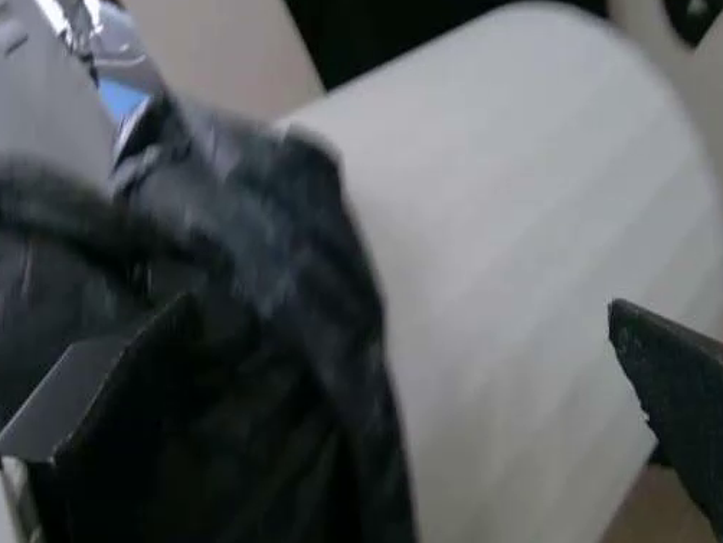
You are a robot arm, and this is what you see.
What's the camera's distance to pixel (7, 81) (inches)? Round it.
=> 45 inches.
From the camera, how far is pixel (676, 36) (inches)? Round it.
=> 16 inches.
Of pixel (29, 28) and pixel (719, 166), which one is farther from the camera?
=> Pixel (29, 28).
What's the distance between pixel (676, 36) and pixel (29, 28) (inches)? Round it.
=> 55 inches.
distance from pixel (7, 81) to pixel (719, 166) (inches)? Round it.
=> 57 inches.
